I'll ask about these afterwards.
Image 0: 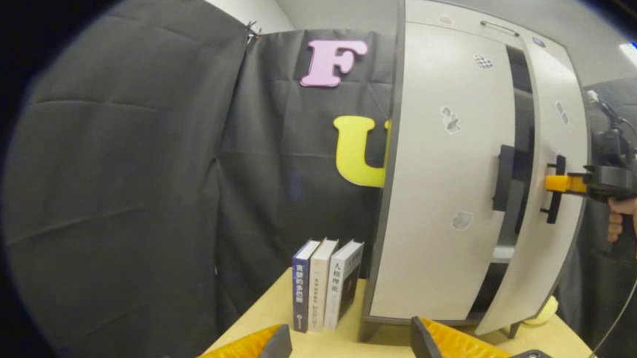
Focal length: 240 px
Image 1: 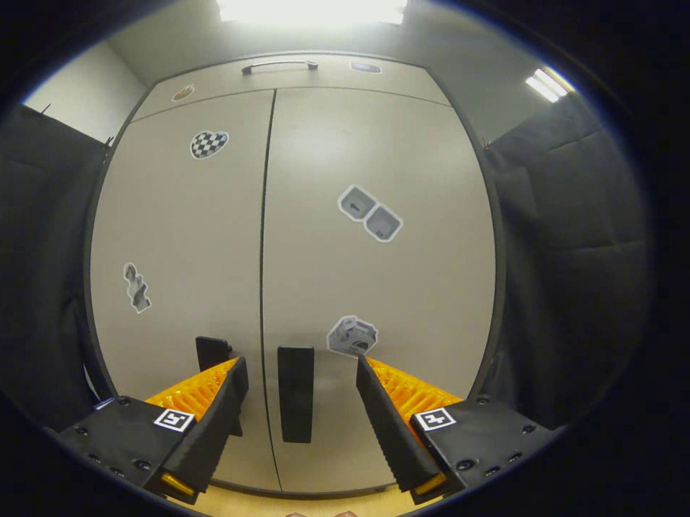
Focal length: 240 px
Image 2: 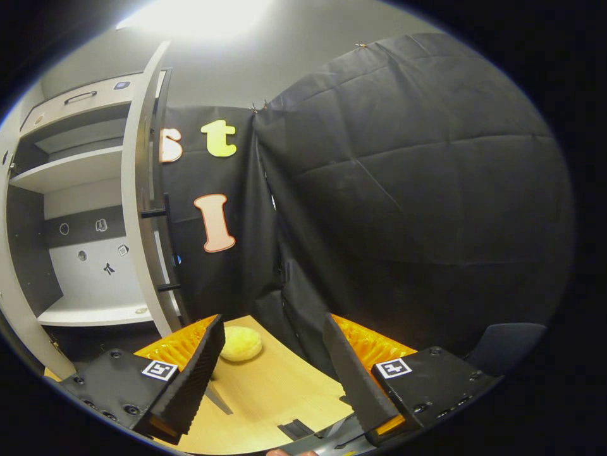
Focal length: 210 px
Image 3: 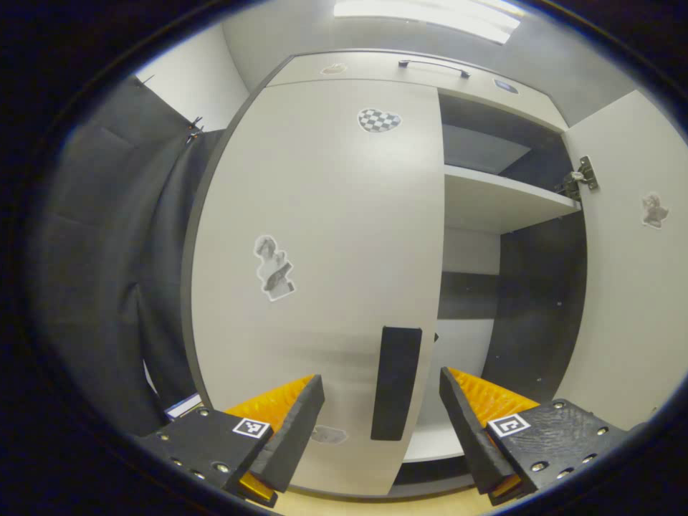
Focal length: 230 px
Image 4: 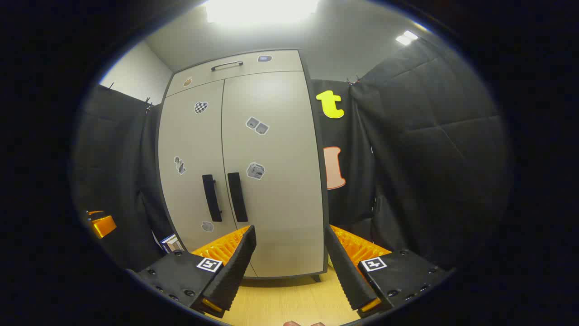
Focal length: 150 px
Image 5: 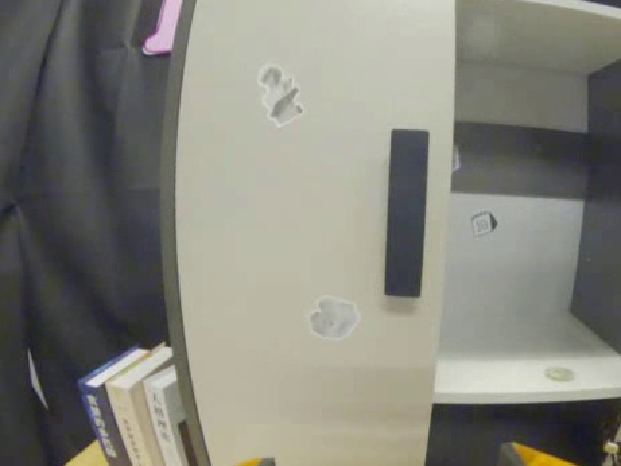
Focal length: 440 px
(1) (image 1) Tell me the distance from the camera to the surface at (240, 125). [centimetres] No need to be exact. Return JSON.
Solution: {"answer_cm": 21}
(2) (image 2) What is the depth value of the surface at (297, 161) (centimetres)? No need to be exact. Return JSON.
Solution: {"answer_cm": 80}
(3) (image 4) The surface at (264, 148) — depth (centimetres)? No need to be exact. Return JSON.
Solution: {"answer_cm": 36}
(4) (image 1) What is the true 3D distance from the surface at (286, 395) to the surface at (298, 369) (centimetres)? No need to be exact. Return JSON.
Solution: {"answer_cm": 3}
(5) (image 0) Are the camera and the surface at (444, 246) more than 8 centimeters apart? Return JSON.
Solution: {"answer": true}
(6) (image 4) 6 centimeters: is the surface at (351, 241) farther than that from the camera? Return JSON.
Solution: {"answer": true}
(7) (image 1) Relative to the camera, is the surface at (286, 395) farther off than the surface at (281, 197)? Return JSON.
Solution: {"answer": false}
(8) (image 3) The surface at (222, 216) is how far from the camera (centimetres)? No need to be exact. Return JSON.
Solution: {"answer_cm": 10}
